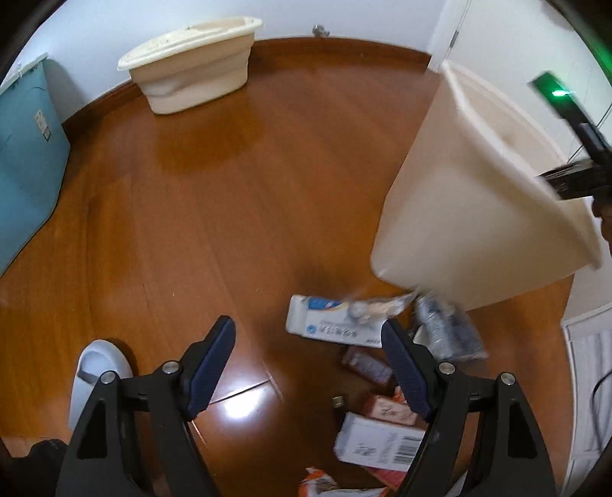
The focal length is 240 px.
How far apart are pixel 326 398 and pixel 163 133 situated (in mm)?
495

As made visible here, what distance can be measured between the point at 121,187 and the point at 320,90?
1.526ft

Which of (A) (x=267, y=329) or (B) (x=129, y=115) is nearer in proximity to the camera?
(A) (x=267, y=329)

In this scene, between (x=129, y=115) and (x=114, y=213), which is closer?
(x=114, y=213)

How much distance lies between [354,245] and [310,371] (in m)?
0.155

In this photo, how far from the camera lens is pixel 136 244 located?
247 millimetres

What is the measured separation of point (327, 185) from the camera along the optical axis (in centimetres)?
31.9

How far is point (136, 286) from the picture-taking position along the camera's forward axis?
0.743ft

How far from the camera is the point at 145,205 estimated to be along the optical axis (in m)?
0.272

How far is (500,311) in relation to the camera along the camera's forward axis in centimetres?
26.5

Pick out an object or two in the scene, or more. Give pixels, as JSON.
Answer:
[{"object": "white slipper", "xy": [95, 379]}, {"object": "barcode box", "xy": [378, 445]}, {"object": "cream bin", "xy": [470, 199]}, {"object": "teal box", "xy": [26, 161]}, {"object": "blue bag", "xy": [447, 333]}]

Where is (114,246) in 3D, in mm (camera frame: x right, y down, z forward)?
(-261, -14, 242)

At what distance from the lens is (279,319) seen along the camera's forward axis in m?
0.236

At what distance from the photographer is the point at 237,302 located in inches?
9.36

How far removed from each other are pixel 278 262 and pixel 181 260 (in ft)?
0.382

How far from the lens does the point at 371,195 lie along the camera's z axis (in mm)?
322

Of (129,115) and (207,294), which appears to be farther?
(129,115)

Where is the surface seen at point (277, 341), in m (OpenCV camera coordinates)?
(-0.028, 0.087, 0.227)
